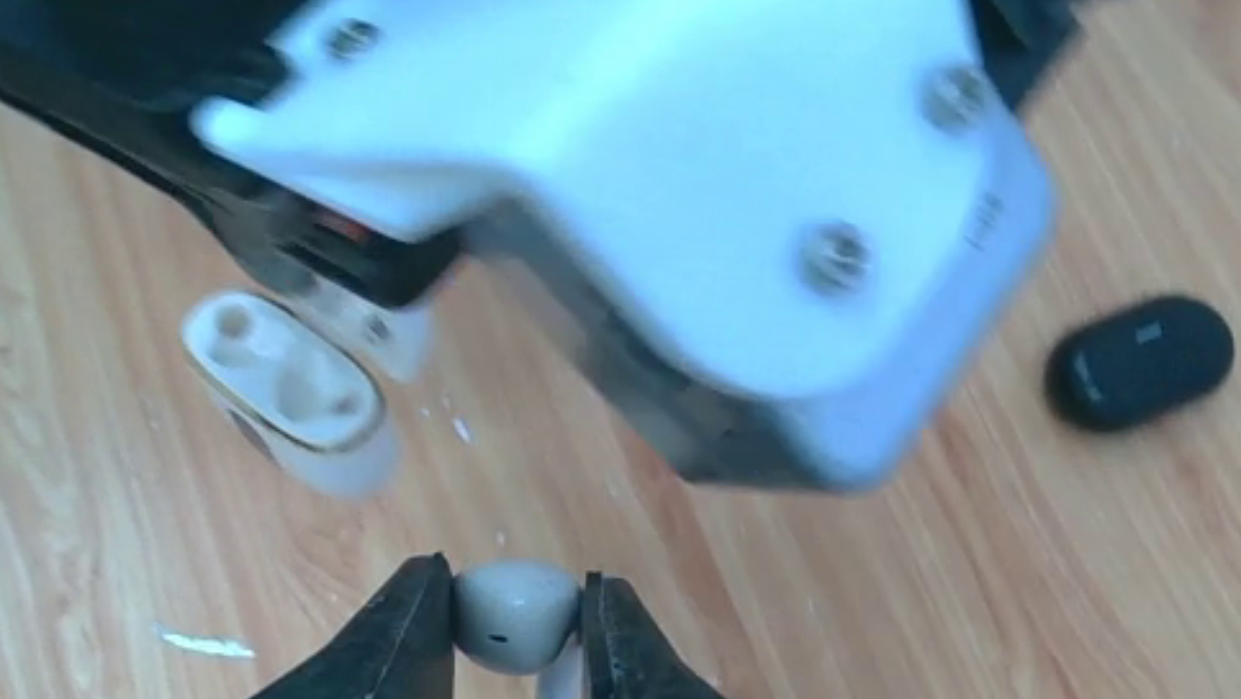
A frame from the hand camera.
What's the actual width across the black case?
38 mm
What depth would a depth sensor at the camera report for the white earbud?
141 mm
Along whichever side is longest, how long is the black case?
65 mm
